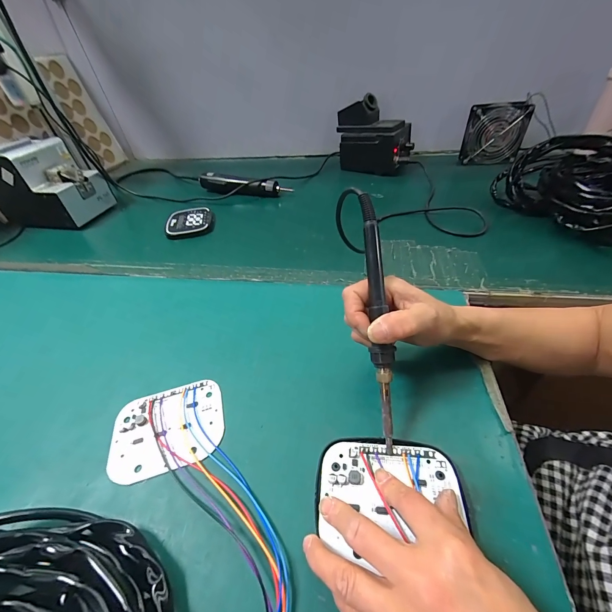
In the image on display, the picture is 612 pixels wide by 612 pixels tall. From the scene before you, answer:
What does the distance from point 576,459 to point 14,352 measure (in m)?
0.72

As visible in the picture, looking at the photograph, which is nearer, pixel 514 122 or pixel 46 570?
pixel 46 570

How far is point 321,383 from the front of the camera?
30.6cm

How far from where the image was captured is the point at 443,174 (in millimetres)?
705

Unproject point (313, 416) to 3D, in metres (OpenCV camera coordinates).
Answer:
(0.007, 0.106, 0.279)

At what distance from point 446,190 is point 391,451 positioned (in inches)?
23.94

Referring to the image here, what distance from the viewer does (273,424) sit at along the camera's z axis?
0.27 meters

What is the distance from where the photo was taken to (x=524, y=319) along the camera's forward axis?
0.968 feet

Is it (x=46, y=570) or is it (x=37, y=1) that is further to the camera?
(x=37, y=1)

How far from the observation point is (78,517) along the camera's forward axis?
221 mm

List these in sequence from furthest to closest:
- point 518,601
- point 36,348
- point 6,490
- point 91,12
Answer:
1. point 91,12
2. point 36,348
3. point 6,490
4. point 518,601

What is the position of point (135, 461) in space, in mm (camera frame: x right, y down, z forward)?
(-152, 138, 258)

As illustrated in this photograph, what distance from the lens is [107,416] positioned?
11.86 inches

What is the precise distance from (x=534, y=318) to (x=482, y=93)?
0.81 meters

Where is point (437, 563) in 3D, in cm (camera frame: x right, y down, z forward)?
(6.6, 12.9, 14.5)

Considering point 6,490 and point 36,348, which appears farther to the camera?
point 36,348

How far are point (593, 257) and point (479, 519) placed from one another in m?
0.42

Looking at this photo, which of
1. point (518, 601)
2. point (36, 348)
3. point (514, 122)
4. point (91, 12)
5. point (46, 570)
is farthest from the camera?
point (91, 12)

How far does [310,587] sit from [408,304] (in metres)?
0.21

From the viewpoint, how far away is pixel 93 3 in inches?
27.61

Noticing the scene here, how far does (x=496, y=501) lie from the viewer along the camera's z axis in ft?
0.72

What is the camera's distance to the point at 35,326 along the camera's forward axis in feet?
1.37

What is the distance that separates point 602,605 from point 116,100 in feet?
4.48
